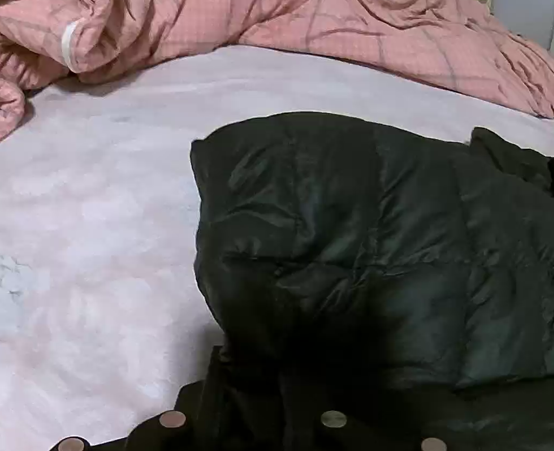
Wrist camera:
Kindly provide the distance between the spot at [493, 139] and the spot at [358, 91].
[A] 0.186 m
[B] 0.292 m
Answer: A
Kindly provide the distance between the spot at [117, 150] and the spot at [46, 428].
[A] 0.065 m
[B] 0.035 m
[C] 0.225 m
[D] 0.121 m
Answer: C
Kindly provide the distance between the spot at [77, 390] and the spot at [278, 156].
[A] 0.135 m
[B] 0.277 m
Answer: A
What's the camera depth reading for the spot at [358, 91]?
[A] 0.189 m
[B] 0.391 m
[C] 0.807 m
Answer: B
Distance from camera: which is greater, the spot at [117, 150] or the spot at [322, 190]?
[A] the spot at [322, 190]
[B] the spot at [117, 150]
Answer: B
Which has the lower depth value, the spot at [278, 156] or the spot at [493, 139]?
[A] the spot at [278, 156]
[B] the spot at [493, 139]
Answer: A
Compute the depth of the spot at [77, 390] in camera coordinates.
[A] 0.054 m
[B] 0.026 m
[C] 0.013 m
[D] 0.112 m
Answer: D
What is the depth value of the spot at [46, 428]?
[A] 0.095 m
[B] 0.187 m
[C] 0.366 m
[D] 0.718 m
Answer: A
